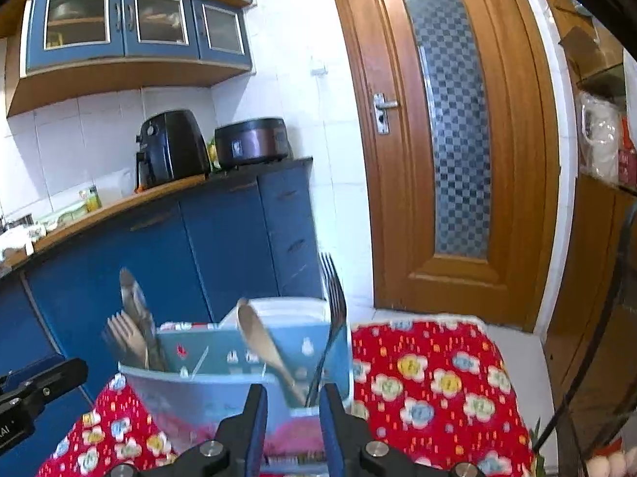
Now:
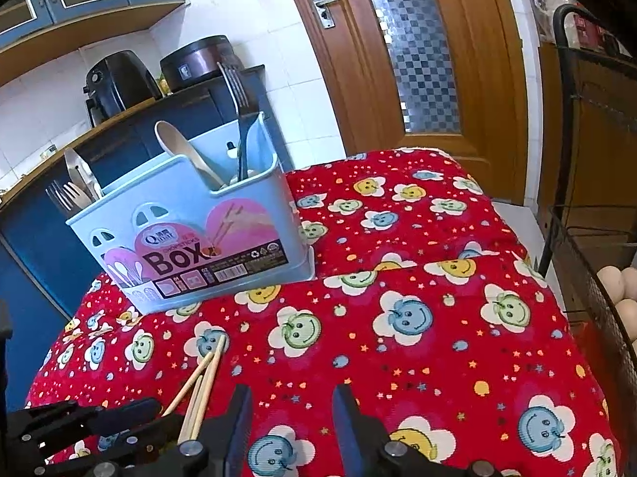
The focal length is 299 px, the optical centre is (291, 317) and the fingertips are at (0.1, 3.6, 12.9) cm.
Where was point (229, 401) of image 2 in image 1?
out of view
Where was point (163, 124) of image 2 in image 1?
[243, 306]
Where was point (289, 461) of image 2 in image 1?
out of view
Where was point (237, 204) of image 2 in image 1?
[308, 420]
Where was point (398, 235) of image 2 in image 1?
[431, 437]
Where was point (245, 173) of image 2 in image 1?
[318, 383]
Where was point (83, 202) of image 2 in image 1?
[138, 344]
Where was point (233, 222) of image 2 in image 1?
[300, 433]
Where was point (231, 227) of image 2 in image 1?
[297, 436]
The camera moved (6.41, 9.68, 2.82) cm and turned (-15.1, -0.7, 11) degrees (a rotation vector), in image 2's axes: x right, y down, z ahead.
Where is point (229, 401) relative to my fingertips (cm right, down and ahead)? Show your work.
Same point in image 1: out of view, so can't triangulate
Depth ~ 19.3 cm
Right of the camera ~ -4.2 cm
Down from the camera ~ 5.7 cm
Offset = (right, down, depth) - fingertips = (-4.2, 5.7, 19.3) - (0.1, 3.6, 12.9) = (-4.3, 2.1, 6.4) cm
Would the fingertips close on that exact spot? no
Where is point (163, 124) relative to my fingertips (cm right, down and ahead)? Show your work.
Same point in image 1: (243, 306)
Lens distortion: too large to triangulate
Depth ~ 18.9 cm
Right of the camera ~ -10.4 cm
Down from the camera ~ -15.7 cm
Offset = (right, down, depth) - fingertips = (-10.4, -15.7, 18.9) - (0.1, 3.6, 12.9) = (-10.5, -19.3, 6.0) cm
Would the fingertips close on that exact spot? no
